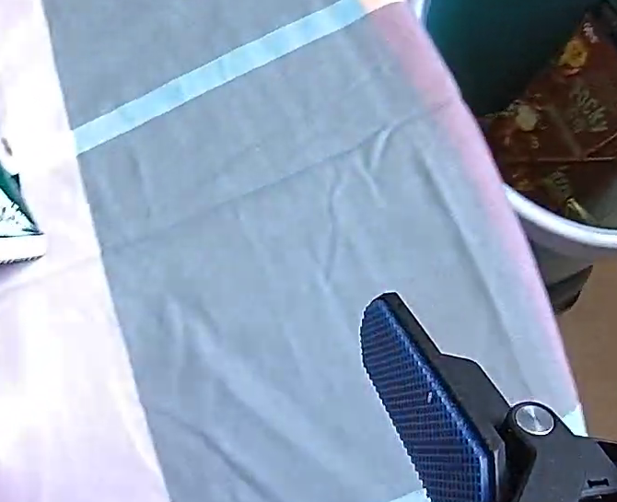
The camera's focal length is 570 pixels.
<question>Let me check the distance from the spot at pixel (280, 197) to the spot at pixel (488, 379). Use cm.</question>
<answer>roughly 15.4 centimeters</answer>
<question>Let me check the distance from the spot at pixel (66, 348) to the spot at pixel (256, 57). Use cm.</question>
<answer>roughly 16.0 centimeters</answer>
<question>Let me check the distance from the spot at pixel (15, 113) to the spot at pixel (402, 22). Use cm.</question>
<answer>roughly 20.8 centimeters</answer>
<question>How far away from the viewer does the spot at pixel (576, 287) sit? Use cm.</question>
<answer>roughly 61.4 centimeters</answer>
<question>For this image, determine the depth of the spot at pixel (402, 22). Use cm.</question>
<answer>roughly 24.9 centimeters</answer>
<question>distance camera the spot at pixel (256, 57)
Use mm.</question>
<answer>roughly 255 millimeters</answer>
